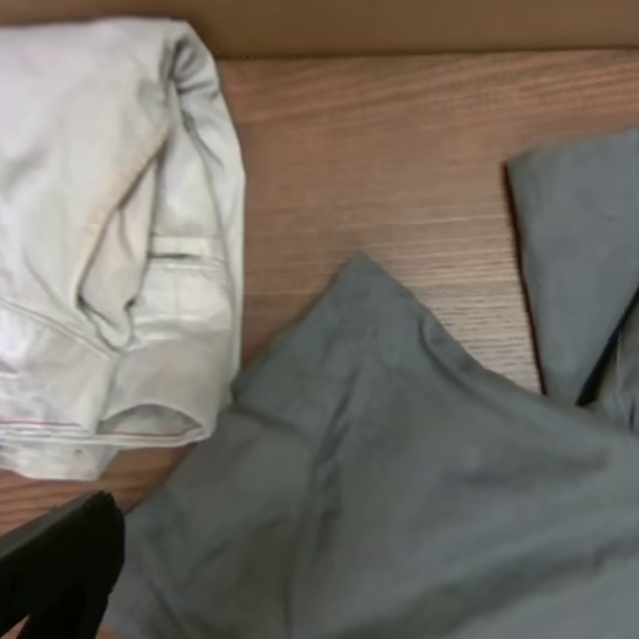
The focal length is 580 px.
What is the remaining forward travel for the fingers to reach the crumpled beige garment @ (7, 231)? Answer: Approximately 24.6 cm.
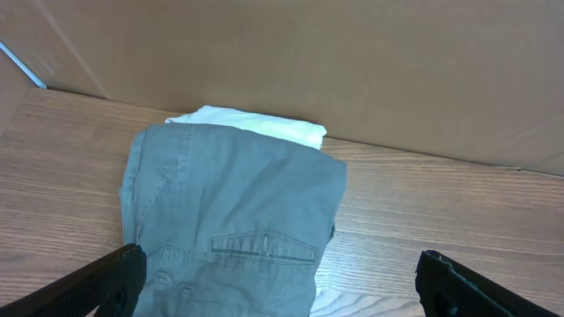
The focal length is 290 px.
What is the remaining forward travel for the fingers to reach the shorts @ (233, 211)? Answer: Approximately 21.2 cm.
